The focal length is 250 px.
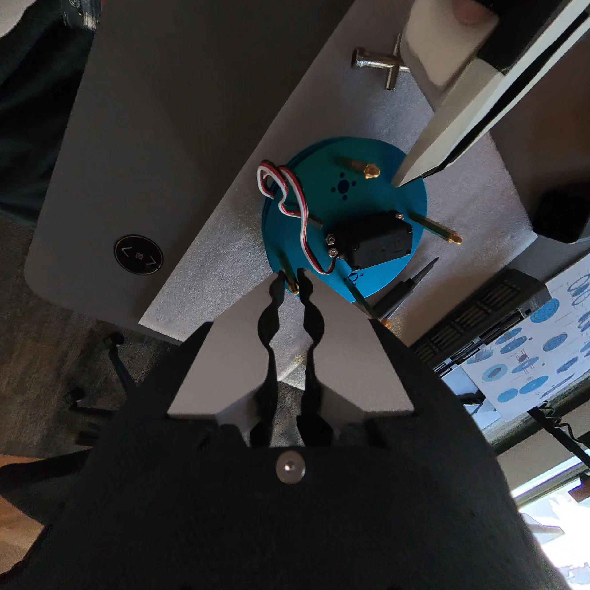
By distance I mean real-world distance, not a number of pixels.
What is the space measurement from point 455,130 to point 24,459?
2131 mm

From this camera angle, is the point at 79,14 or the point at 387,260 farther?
the point at 79,14

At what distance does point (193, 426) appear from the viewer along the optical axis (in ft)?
0.202

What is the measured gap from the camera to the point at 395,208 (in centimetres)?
17.3

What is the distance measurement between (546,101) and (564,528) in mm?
3639

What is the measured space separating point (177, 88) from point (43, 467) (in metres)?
1.040

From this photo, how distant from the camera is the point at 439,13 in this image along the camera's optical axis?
0.113 meters

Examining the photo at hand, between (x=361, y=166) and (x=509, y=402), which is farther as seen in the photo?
(x=509, y=402)

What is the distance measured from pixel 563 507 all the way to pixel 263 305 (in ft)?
12.179

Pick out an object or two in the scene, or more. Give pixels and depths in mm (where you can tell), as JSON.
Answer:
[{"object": "black servo", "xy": [373, 242], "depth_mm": 149}, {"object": "brass standoff", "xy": [293, 284]}]

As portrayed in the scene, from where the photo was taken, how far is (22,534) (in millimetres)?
1699

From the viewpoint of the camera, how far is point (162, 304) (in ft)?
0.729

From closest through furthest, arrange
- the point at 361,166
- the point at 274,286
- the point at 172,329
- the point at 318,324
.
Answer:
the point at 318,324 → the point at 274,286 → the point at 361,166 → the point at 172,329

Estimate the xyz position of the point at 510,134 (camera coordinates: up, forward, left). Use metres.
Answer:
(0.134, 0.206, -0.180)

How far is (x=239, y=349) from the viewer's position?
0.272 feet

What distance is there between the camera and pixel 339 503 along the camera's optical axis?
0.045m

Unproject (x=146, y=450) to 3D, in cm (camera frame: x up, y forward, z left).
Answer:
(-3.6, 5.7, 3.4)

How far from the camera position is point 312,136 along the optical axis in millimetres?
177
